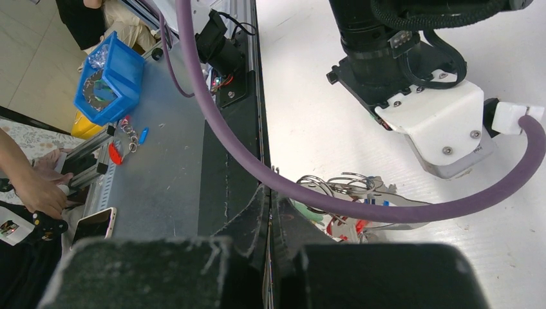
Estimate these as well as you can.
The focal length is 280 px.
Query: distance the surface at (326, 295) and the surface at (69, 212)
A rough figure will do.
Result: about 113 cm
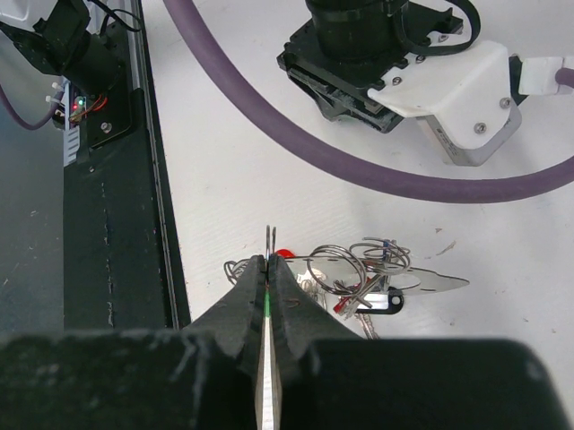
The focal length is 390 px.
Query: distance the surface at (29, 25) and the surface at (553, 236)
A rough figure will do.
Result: about 52 cm
